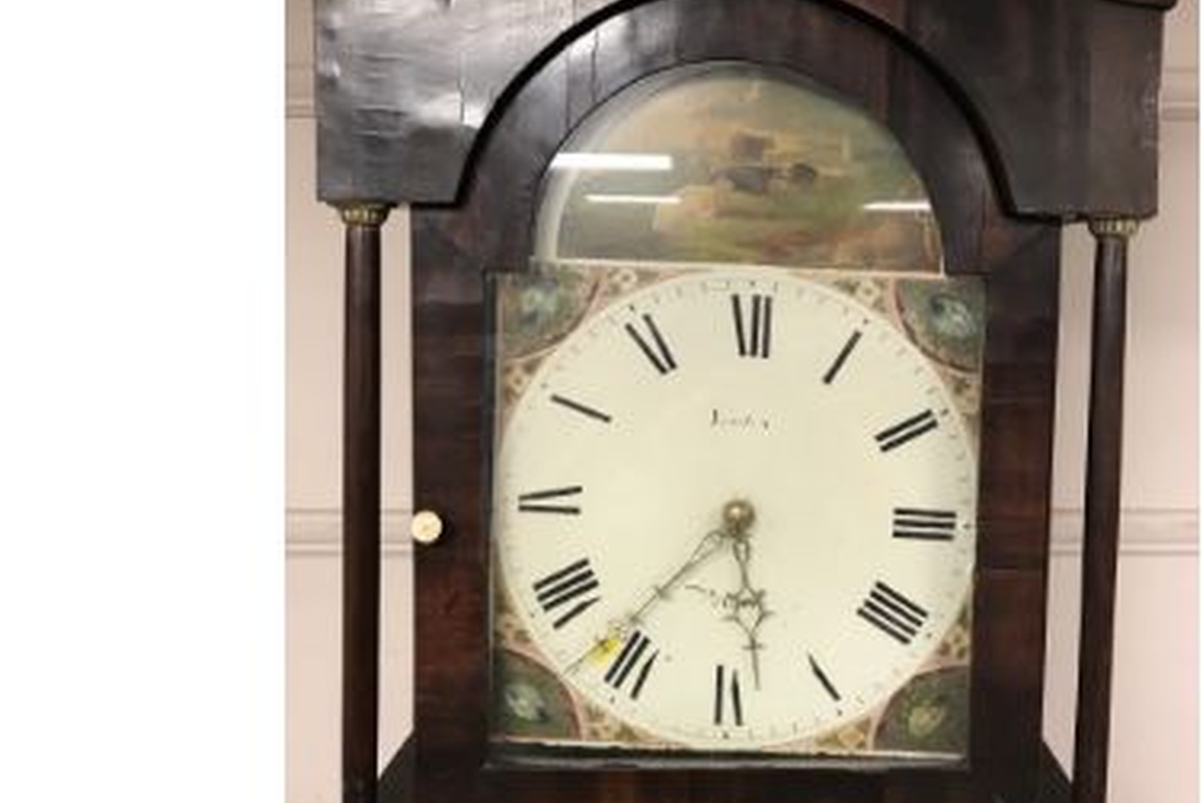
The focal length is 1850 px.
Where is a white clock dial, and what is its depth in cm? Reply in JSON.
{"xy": [737, 507], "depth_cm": 123.6}
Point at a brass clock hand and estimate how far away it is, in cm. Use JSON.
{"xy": [743, 590], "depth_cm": 124.0}
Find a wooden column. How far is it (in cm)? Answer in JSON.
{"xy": [1102, 545], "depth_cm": 124.7}
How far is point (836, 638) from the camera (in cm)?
124.3
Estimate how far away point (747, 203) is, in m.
1.241
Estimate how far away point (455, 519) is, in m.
1.235
